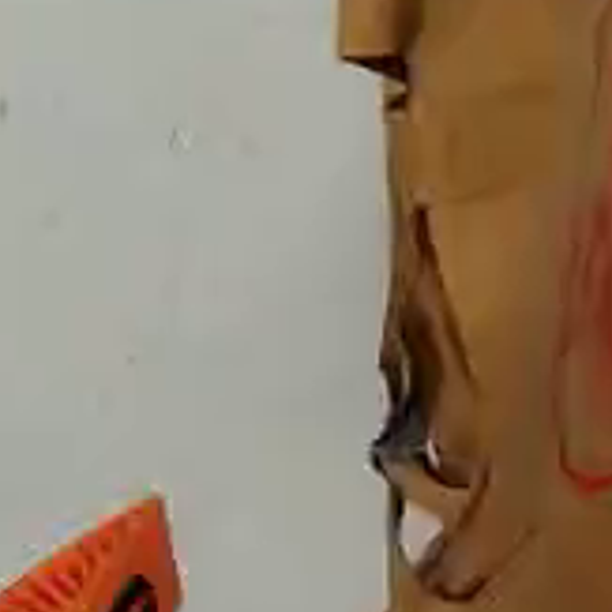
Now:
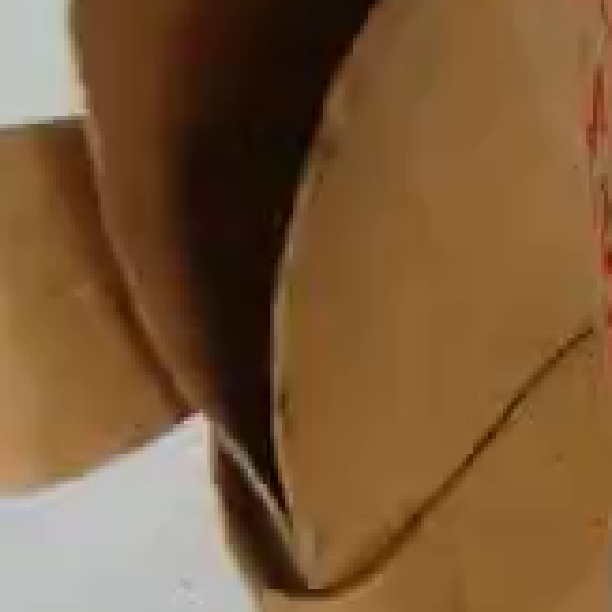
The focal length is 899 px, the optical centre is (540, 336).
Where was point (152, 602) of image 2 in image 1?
out of view
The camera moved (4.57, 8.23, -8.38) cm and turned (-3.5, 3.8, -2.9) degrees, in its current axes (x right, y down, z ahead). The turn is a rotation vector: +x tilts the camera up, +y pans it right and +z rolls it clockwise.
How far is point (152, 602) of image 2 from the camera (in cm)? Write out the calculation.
In image 1: out of view, so can't triangulate
Depth ≈ 73.6 cm
